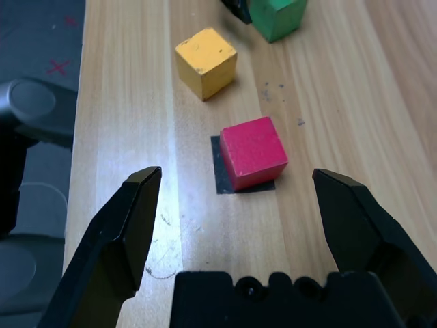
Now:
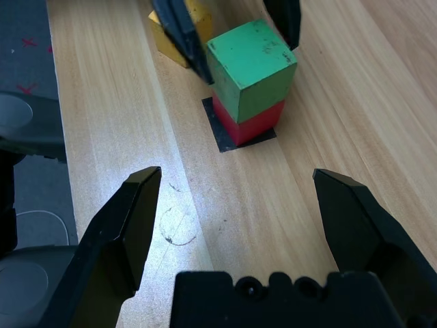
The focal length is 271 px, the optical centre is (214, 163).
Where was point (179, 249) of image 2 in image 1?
[157, 282]
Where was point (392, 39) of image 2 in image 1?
[413, 111]
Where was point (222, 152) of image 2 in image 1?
[219, 194]
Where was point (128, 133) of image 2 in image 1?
[133, 156]
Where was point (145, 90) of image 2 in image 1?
[158, 116]
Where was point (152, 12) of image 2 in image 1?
[180, 44]
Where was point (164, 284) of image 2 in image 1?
[135, 314]
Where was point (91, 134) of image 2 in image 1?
[99, 149]
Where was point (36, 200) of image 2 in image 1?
[45, 174]
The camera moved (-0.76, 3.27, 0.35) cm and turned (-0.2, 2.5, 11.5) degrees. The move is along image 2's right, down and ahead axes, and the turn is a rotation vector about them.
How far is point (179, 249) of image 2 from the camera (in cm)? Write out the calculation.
In image 1: (157, 282)
Lens distortion: small
Without the rotation = (157, 282) rotated by (0.2, -2.5, -11.5) degrees = (170, 292)
Parallax in y = 292 − 249 = 43 px
Pixels from centre = 292 − 163 = 129 px
Depth = (focal length × move down − pixels from centre × move ahead) ÷ parallax = (271 × 3.27 − 129 × 0.35) ÷ 43 = (886.17 − 45.15) ÷ 43 = 841.02 ÷ 43 = 19.6 cm
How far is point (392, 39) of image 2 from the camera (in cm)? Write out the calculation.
In image 1: (413, 111)
Lens distortion: small
Without the rotation = (413, 111) rotated by (0.2, -2.5, -11.5) degrees = (382, 75)
Parallax in y = 75 − 39 = 36 px
Pixels from centre = 75 − 163 = -88 px
Depth = (focal length × move down − pixels from centre × move ahead) ÷ parallax = (271 × 3.27 − (-88) × 0.35) ÷ 36 = (886.17 − (-30.8)) ÷ 36 = 916.97 ÷ 36 = 25.5 cm
